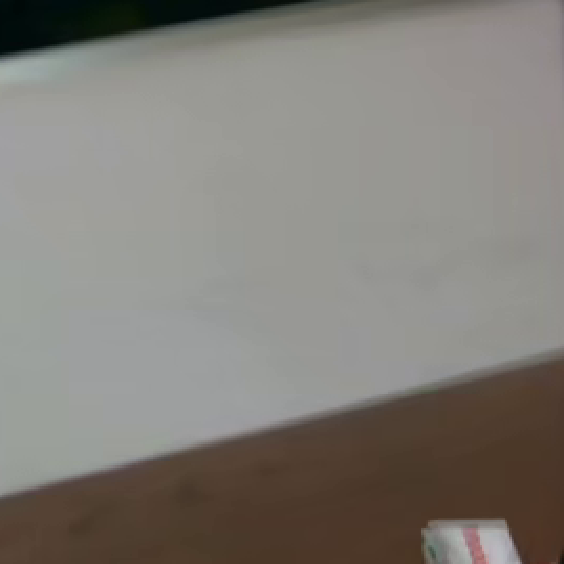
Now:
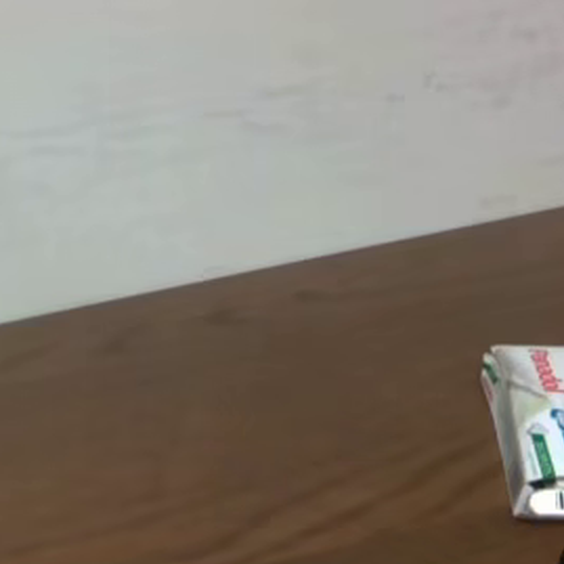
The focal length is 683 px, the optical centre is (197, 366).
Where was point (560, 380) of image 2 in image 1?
[489, 557]
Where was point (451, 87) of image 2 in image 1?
[382, 274]
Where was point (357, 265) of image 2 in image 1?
[311, 435]
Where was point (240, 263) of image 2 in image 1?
[202, 436]
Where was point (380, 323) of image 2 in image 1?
[332, 497]
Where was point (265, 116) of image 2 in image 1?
[218, 306]
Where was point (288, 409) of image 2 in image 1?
out of view
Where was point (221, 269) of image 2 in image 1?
[185, 442]
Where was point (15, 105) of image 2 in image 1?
out of view
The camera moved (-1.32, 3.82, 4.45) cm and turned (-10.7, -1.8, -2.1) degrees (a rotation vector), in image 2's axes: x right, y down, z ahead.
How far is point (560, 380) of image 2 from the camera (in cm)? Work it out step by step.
Match in image 1: (489, 557)
Lens distortion: small
Corrected for the turn = (489, 557) rotated by (10.7, 1.8, 2.1) degrees = (499, 437)
Disparity in x = 499 − 560 = -61 px
Pixels from centre = 499 − 197 = 302 px
Depth = (focal length × move right − pixels from centre × move ahead) ÷ disparity = (683 × (-1.32) − 302 × 4.45) ÷ (-61) = (-901.56 − 1343.9) ÷ (-61) = -2245.46 ÷ (-61) = 36.8 cm
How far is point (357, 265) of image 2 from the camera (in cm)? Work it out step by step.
Match in image 1: (311, 435)
Lens distortion: small
Corrected for the turn = (311, 435) rotated by (10.7, 1.8, 2.1) degrees = (333, 312)
Disparity in y = 312 − 265 = 47 px
Pixels from centre = 312 − 366 = -54 px
Depth = (focal length × move down − pixels from centre × move ahead) ÷ disparity = (683 × 3.82 − (-54) × 4.45) ÷ 47 = (2609.06 − (-240.3)) ÷ 47 = 2849.36 ÷ 47 = 60.6 cm
